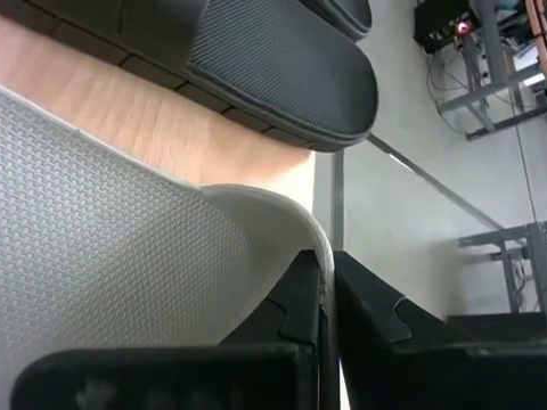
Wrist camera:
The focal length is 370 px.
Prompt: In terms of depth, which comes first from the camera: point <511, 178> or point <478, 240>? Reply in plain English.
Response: Point <478, 240> is nearer.

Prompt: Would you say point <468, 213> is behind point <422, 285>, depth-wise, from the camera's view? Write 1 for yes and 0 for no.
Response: 1

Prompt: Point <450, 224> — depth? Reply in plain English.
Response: That's 2.73 metres.

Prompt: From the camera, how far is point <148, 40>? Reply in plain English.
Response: The camera is 0.15 metres from point <148, 40>.

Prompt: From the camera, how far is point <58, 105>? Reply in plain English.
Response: I'd say 0.15 metres.

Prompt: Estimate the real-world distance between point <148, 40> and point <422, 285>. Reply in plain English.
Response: It comes to 2.38 metres.

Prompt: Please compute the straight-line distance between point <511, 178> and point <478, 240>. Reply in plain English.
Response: It's about 1.74 metres.

